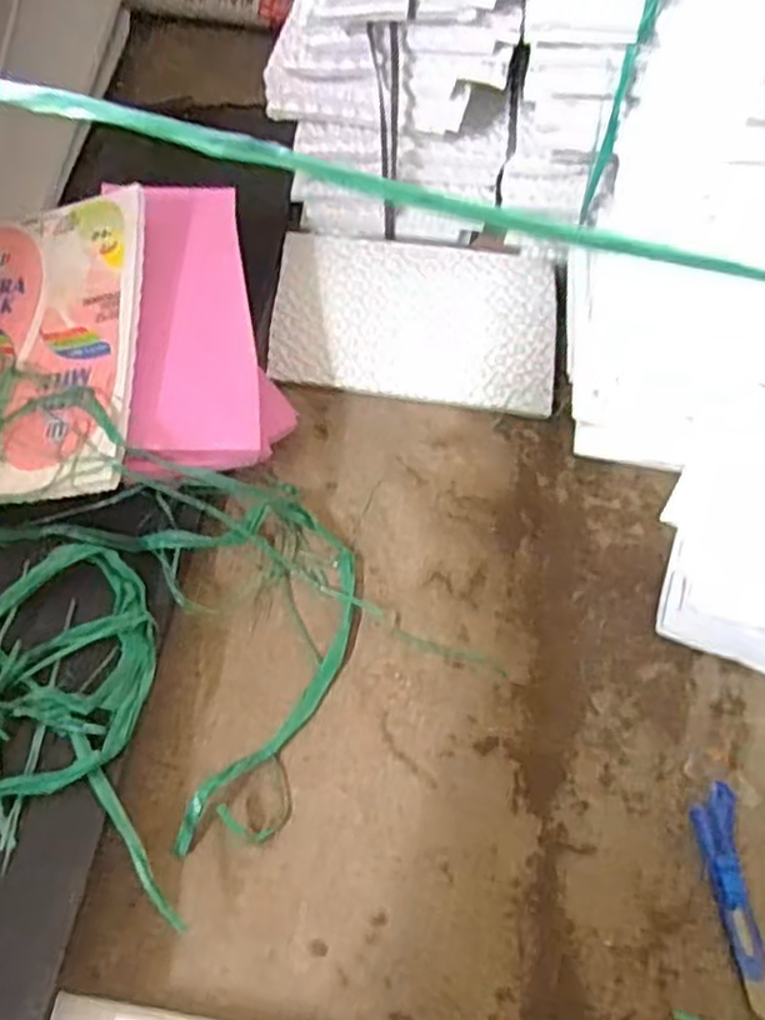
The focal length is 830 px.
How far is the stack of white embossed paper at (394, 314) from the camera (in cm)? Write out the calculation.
Opposite edges: (273, 301), (556, 340)
Physical size ≈ 27.7 cm
Size in pixels = √((556 − 273)² + (340 − 301)²) = 286 px
Depth = focal length × physical size ÷ size in pixels = 830 × 27.7 ÷ 286 = 80.4 cm
